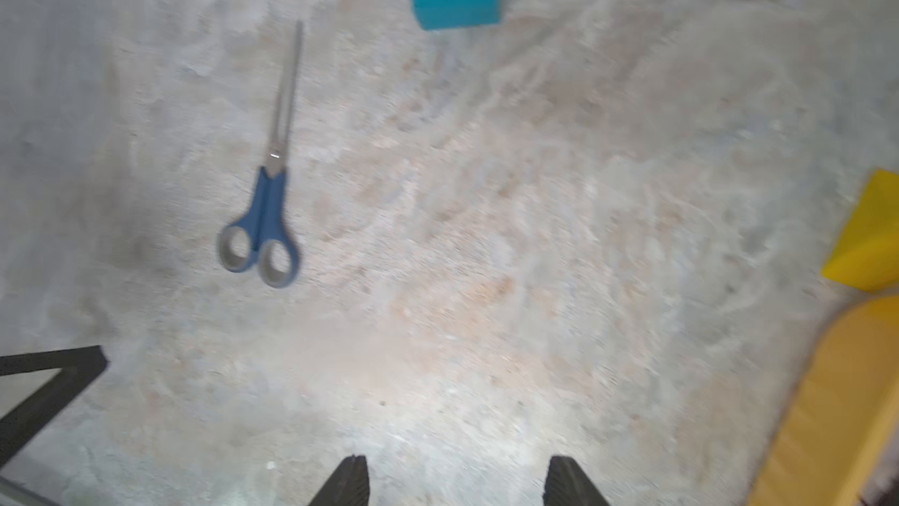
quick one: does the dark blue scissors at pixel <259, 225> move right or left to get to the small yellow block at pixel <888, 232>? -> right
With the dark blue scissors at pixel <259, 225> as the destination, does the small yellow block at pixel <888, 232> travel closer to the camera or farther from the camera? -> farther
